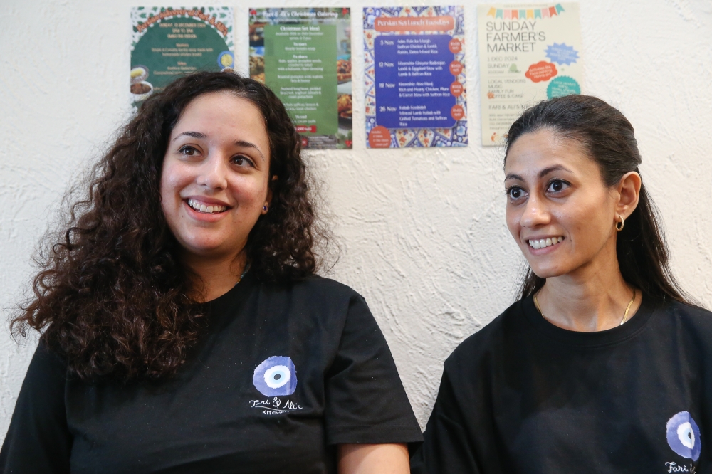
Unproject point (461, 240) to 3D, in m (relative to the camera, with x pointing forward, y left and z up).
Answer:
(1.44, -0.30, -0.01)

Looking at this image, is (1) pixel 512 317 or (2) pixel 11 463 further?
(1) pixel 512 317

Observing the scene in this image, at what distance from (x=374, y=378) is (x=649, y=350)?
0.61m

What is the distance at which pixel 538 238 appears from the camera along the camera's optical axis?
1104 millimetres

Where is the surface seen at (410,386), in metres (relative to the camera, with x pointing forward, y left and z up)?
(1.40, -0.15, -0.42)

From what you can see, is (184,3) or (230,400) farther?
(184,3)

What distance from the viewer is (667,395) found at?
3.46ft

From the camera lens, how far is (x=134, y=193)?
3.82 feet

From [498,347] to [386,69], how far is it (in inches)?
32.7

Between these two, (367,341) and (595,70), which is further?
(595,70)

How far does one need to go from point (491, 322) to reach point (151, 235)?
0.85 metres

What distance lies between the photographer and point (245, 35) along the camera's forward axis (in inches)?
57.2

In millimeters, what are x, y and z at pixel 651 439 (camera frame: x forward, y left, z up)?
(1017, -599, -410)

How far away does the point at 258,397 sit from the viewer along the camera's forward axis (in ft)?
3.34

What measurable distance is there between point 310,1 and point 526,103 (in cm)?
69

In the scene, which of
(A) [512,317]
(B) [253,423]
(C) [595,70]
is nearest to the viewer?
(B) [253,423]

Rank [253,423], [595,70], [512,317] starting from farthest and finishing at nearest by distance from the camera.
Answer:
[595,70], [512,317], [253,423]

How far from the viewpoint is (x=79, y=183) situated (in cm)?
140

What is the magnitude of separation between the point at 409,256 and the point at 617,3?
3.20 ft

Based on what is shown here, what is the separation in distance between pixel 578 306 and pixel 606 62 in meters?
0.78

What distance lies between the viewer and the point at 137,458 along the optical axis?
95cm

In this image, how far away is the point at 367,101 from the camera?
4.75 feet

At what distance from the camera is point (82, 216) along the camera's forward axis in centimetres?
120
